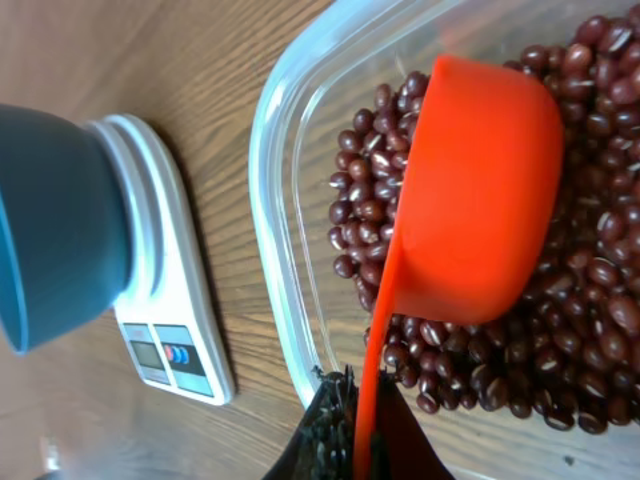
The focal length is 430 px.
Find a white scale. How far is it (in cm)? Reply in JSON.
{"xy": [164, 311], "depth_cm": 30.9}
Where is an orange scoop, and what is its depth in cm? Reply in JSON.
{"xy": [478, 194], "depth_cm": 8.7}
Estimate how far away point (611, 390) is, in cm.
10.0
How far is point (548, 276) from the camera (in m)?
0.110
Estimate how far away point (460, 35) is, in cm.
14.9
